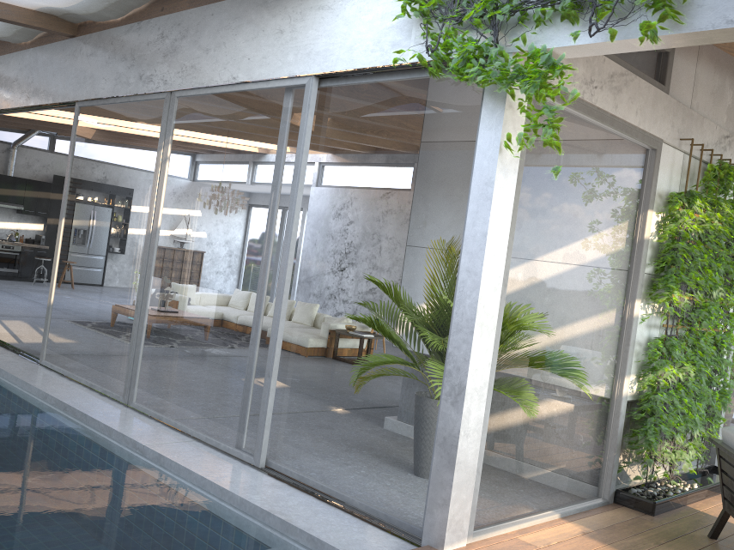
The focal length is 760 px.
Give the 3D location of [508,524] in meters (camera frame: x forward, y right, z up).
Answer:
(4.68, 0.85, -1.51)

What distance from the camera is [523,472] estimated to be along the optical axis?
4755 mm

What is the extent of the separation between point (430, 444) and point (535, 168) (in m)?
1.71

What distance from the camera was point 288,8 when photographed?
542cm

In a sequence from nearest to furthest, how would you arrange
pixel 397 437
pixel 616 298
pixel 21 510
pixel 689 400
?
pixel 21 510, pixel 397 437, pixel 616 298, pixel 689 400

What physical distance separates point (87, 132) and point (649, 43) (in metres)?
5.72

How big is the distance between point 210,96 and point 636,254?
3476 mm

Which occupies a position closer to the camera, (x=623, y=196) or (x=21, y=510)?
(x=21, y=510)

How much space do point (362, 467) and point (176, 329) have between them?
2173mm

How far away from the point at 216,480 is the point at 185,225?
2.20 metres

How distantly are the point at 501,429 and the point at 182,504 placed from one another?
1.94 m

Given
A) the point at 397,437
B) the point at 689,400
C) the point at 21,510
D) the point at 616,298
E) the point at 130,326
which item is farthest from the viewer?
the point at 130,326

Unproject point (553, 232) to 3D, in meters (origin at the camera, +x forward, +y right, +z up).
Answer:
(4.70, 1.14, 0.26)

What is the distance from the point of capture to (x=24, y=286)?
15.8m

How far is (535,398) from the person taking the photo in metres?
4.76

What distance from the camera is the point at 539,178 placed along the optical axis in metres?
4.52

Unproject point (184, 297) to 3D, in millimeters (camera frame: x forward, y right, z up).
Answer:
(6053, -1464, -179)

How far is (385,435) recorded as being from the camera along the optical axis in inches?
182

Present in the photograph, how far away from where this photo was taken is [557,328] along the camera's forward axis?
16.0 ft

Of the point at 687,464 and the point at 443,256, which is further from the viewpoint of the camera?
the point at 687,464

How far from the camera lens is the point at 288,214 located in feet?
17.2

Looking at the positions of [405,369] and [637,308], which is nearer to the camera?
[405,369]

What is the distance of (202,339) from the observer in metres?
5.83
